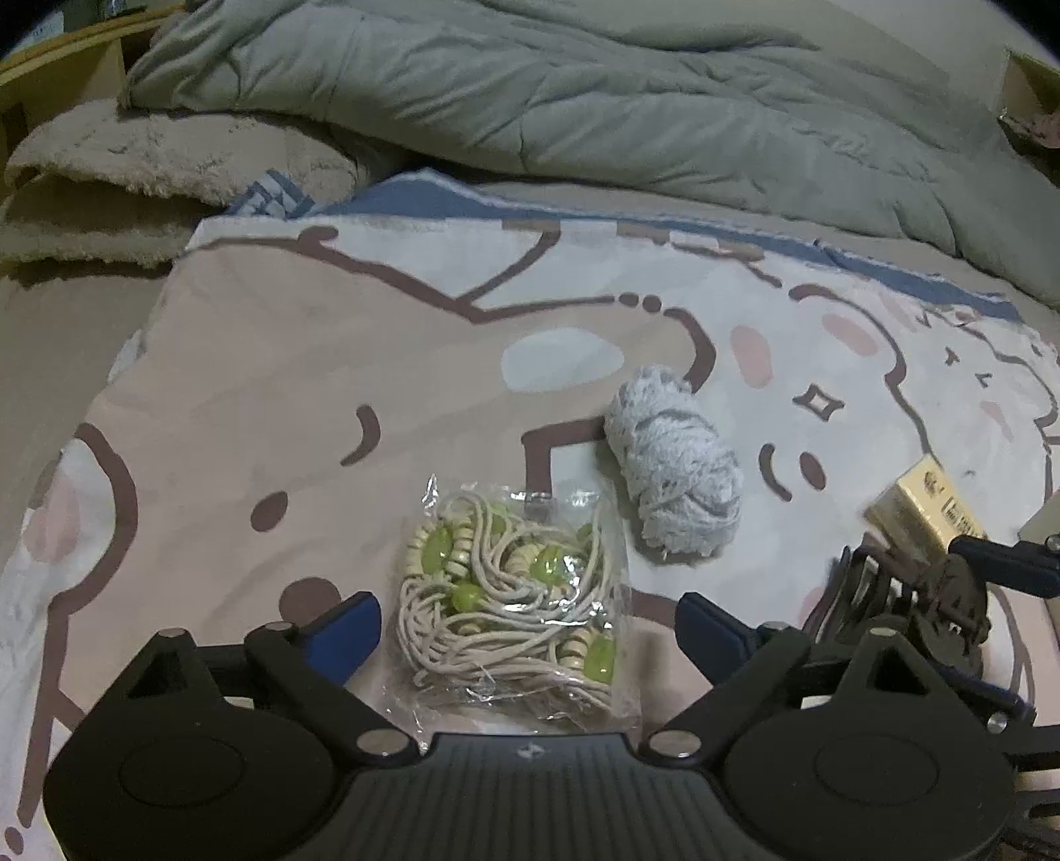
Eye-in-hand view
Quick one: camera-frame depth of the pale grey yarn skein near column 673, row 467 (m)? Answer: approx. 0.181 m
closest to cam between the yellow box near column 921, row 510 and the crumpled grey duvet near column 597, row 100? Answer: the yellow box
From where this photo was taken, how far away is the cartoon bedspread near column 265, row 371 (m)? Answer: approx. 0.234 m
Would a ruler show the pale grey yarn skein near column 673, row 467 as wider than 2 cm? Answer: yes
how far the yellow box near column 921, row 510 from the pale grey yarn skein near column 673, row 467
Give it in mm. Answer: approx. 129 mm
